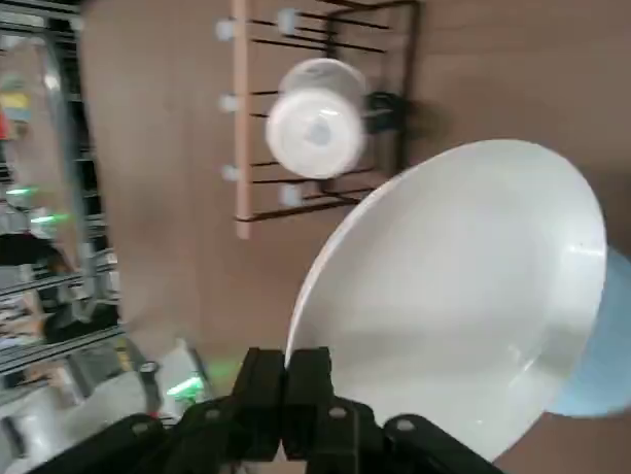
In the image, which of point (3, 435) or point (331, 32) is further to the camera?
point (3, 435)

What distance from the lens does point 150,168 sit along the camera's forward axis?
1.064 m

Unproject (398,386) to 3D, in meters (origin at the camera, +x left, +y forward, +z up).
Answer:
(-0.039, 0.184, -0.070)

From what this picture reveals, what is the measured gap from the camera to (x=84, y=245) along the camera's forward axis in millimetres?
2074

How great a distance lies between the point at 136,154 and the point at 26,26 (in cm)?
113.7

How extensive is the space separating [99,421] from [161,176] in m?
0.605

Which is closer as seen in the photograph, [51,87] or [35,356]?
[35,356]

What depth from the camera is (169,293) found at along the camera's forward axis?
1.154 metres

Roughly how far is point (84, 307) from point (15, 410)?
2704 millimetres

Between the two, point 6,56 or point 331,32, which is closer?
point 331,32

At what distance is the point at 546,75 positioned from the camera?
1.123 ft

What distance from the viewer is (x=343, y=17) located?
48.5 cm

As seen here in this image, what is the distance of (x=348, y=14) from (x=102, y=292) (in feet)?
10.048

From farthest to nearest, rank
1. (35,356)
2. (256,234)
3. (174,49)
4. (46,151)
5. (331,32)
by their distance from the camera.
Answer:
(46,151)
(35,356)
(174,49)
(256,234)
(331,32)

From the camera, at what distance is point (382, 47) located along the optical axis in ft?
1.489

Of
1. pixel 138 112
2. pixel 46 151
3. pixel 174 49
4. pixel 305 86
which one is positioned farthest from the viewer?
pixel 46 151

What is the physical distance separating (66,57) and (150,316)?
1362mm

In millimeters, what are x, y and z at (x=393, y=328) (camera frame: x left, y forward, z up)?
(-35, 177, -41)

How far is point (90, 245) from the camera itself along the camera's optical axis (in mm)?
2087

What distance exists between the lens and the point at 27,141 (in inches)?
100.25

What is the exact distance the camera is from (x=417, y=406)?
0.188 metres

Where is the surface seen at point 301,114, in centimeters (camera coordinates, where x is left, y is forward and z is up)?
(1.3, 34.9, 10.6)

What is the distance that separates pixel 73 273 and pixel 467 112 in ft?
7.613
